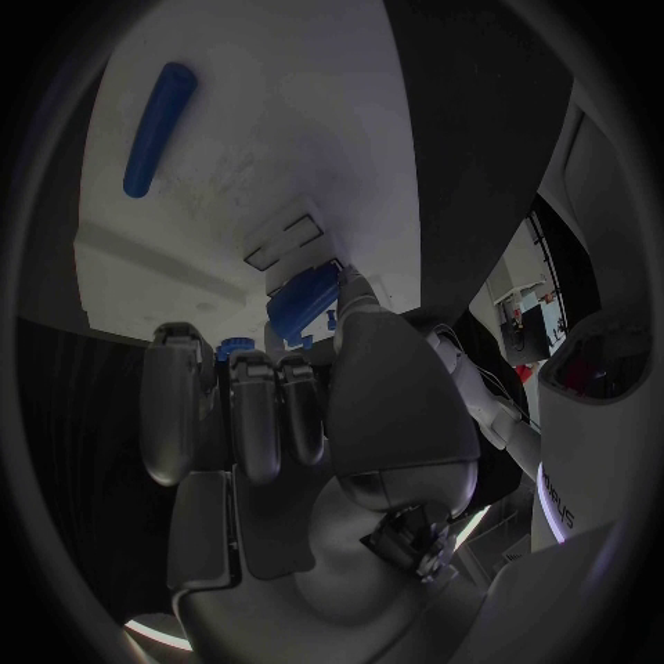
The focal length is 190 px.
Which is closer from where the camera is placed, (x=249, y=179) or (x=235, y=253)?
(x=249, y=179)

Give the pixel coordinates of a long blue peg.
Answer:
[158, 127]

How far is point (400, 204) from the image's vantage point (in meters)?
0.111

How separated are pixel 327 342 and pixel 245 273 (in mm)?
304

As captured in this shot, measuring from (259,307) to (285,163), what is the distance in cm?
15.4

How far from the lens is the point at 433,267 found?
195 mm

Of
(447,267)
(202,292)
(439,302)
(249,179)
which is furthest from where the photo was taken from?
(439,302)

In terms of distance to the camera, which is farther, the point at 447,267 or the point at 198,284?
the point at 447,267

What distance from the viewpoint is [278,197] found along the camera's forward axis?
0.094 metres

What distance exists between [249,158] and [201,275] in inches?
3.75

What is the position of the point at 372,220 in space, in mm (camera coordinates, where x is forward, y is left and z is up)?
(122, -33, 64)

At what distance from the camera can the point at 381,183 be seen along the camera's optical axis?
96mm

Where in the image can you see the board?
(277, 125)

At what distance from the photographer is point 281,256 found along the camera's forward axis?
0.122 meters

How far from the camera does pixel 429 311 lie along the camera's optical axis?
0.348m

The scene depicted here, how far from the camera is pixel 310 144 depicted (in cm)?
7.1

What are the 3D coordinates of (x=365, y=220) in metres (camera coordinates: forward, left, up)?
(0.121, -0.028, 0.063)

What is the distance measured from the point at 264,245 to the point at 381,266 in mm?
113

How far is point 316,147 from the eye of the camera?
2.88 inches
